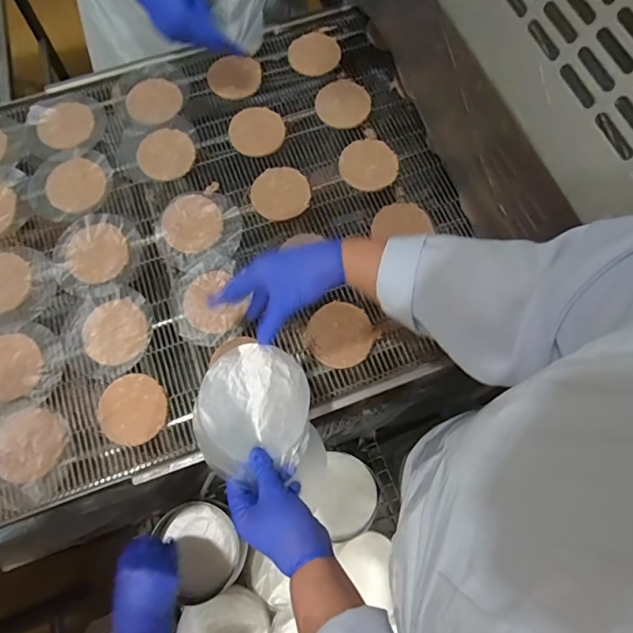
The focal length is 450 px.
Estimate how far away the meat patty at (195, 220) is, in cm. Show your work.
Edge pixels: (160, 223), (223, 223)
Real span ≈ 9.0 cm
Apparent span = 223 − 160 = 63 px
Depth = focal length × real span ÷ apparent span = 450 × 9.0 ÷ 63 = 64.3 cm
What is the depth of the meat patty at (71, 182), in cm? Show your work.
Edge pixels: (44, 185), (106, 185)
Real span ≈ 9.1 cm
Apparent span = 106 − 44 = 62 px
Depth = focal length × real span ÷ apparent span = 450 × 9.1 ÷ 62 = 66.0 cm
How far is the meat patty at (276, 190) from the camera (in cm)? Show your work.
Edge pixels: (249, 194), (311, 194)
Real span ≈ 8.9 cm
Apparent span = 311 − 249 = 62 px
Depth = focal length × real span ÷ apparent span = 450 × 8.9 ÷ 62 = 64.6 cm
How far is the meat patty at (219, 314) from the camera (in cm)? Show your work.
Edge pixels: (182, 303), (248, 303)
Real span ≈ 8.8 cm
Apparent span = 248 − 182 = 66 px
Depth = focal length × real span ÷ apparent span = 450 × 8.8 ÷ 66 = 60.0 cm
